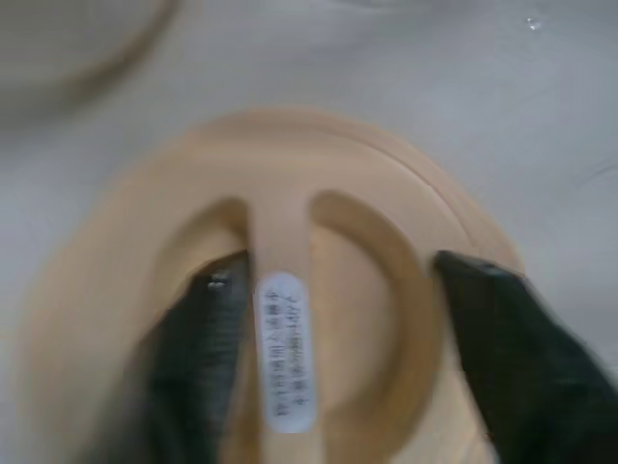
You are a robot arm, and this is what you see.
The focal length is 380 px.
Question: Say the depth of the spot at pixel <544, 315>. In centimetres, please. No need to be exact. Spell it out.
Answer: seven centimetres

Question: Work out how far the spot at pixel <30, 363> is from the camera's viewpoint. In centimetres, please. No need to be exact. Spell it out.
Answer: ten centimetres

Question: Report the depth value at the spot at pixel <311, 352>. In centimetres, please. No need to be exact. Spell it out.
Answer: nine centimetres

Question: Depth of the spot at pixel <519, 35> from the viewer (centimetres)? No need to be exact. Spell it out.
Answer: twelve centimetres

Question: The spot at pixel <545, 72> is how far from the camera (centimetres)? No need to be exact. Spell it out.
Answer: twelve centimetres

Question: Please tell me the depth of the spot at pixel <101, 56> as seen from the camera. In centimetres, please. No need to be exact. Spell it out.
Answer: thirteen centimetres

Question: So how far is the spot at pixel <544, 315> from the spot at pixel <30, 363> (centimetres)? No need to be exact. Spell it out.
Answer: twelve centimetres

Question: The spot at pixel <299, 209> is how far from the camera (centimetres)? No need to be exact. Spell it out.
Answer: ten centimetres

